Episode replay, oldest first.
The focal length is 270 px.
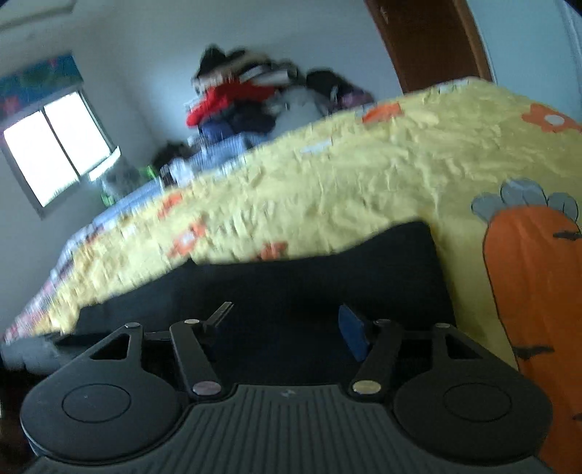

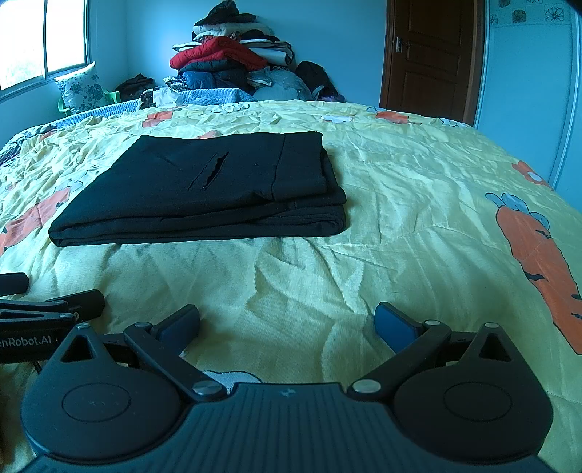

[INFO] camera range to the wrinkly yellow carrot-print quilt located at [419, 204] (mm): 240
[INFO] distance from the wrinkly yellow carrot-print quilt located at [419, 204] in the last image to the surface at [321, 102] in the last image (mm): 513
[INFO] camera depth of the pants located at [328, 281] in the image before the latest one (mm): 195
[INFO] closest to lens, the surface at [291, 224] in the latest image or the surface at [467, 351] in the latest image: surface at [467, 351] in the latest image
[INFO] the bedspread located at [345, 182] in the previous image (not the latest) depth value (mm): 326
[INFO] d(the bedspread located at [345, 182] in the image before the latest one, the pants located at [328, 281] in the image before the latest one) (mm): 172
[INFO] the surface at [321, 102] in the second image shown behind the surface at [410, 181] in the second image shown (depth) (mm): 354
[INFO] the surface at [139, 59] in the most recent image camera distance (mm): 2020
